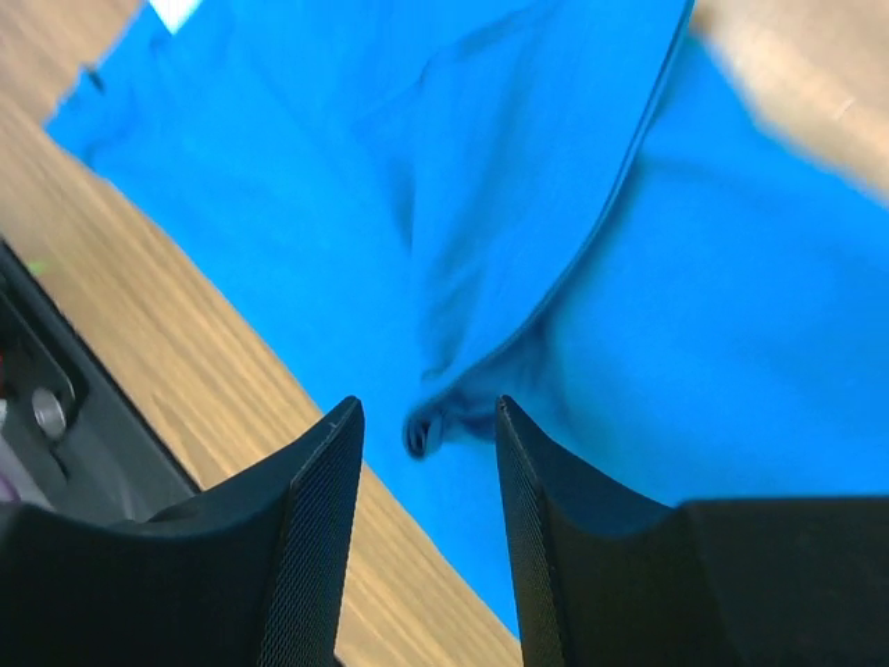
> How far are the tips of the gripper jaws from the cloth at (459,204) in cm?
About 6.5 cm.
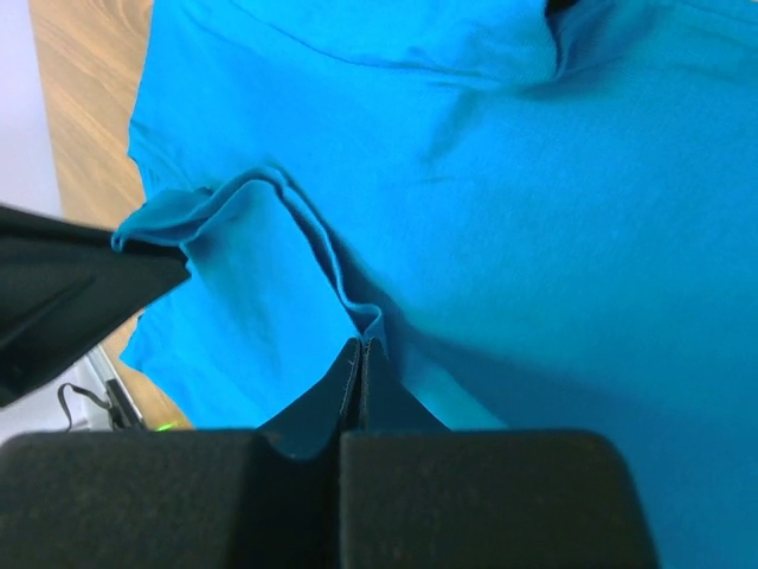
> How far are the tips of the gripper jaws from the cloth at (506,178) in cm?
About 6.8 cm.
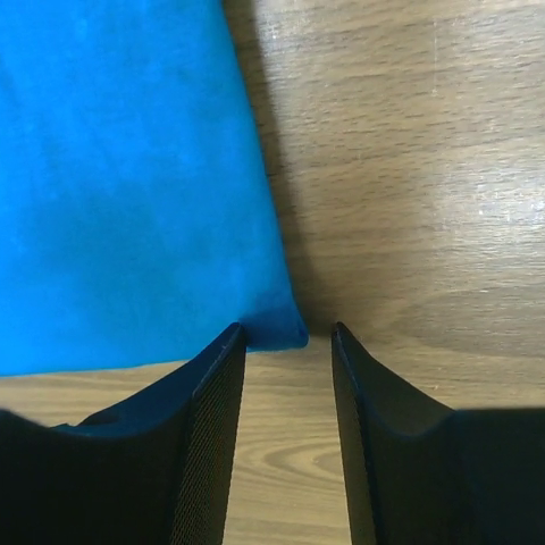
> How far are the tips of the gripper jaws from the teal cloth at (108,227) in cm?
About 6.5 cm.
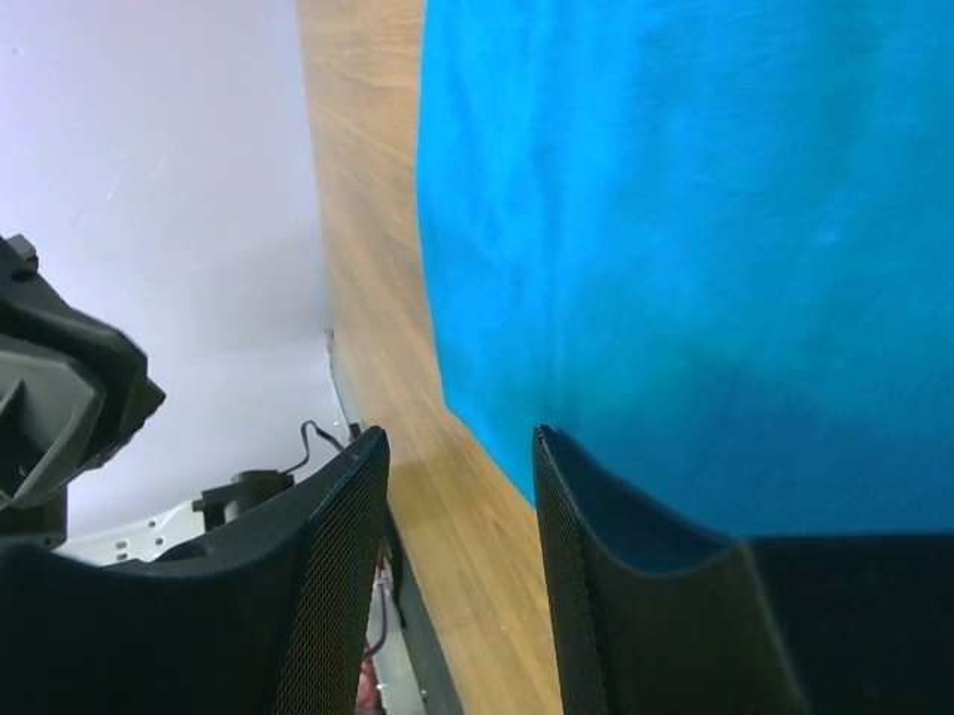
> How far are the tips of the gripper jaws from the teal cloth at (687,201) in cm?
About 8.2 cm.
